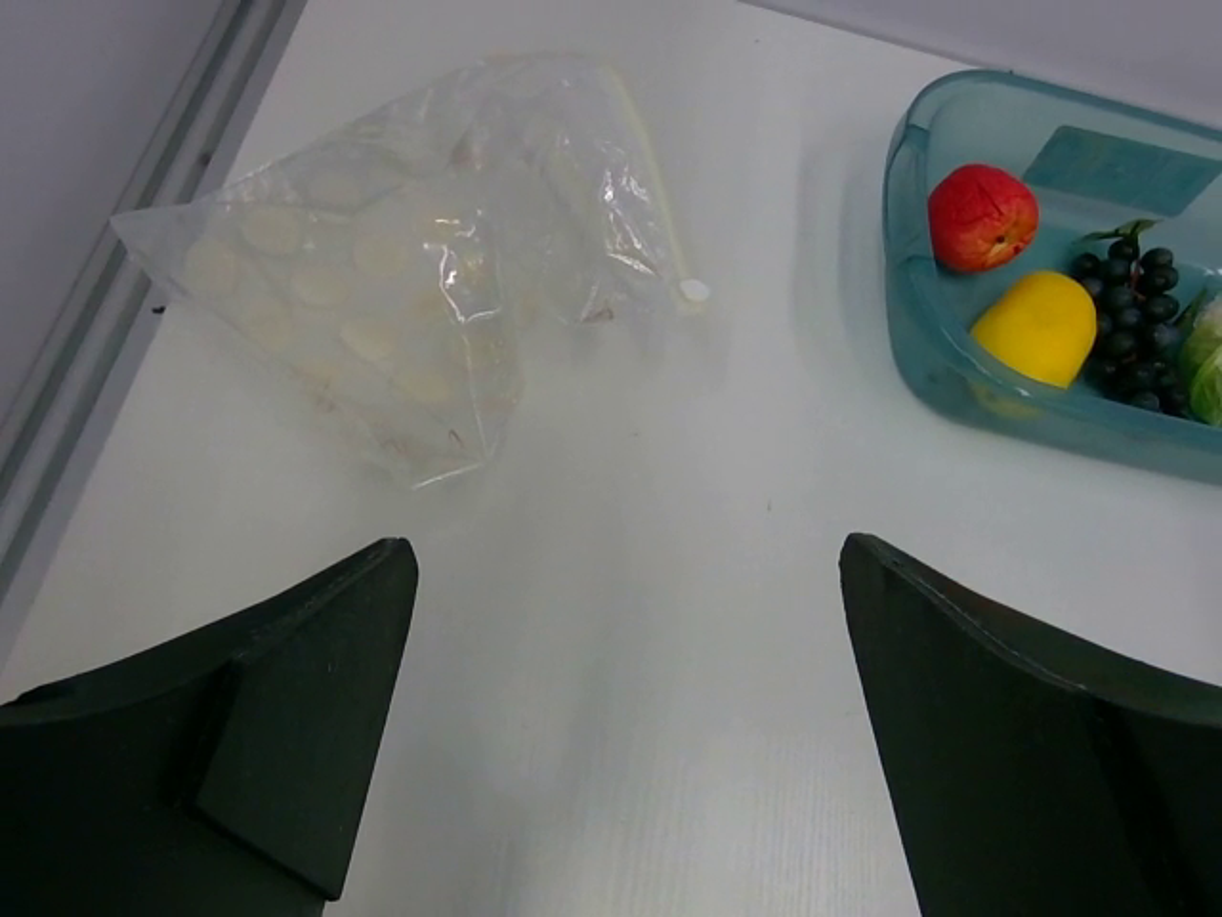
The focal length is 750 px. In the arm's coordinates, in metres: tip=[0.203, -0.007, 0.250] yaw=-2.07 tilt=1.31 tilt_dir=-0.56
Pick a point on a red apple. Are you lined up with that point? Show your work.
Red apple: pixel (982, 211)
Spot straight below the gripper: (537, 703)
Offset right in the image ≈ 0.262 m
Offset up in the image ≈ 0.295 m
Image right, in the arm's axes = (cos(yaw), sin(yaw)) = (cos(-2.07), sin(-2.07)) = (-0.479, -0.878)
Image up, in the arm's axes = (-sin(yaw), cos(yaw)) = (0.878, -0.479)
Move = offset right · image right + offset up · image up = 0.262 · (-0.479, -0.878) + 0.295 · (0.878, -0.479) = (0.134, -0.371) m
Goal = tip + move = (0.203, -0.007) + (0.134, -0.371) = (0.337, -0.378) m
Distance to move = √(0.134² + (-0.371)²) = 0.394 m
Lined up (within 0.02 m)? 0.394 ≥ 0.02, so no
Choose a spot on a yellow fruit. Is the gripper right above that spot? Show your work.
Yellow fruit: pixel (1037, 329)
Spot straight below the gripper: (537, 703)
Offset right in the image ≈ 0.281 m
Offset up in the image ≈ 0.210 m
Image right, in the arm's axes = (cos(yaw), sin(yaw)) = (cos(-2.07), sin(-2.07)) = (-0.479, -0.878)
Image up, in the arm's axes = (-sin(yaw), cos(yaw)) = (0.878, -0.479)
Move = offset right · image right + offset up · image up = 0.281 · (-0.479, -0.878) + 0.210 · (0.878, -0.479) = (0.050, -0.347) m
Goal = tip + move = (0.203, -0.007) + (0.050, -0.347) = (0.253, -0.354) m
Distance to move = √(0.050² + (-0.347)²) = 0.351 m
Lined up (within 0.02 m)? 0.351 ≥ 0.02, so no
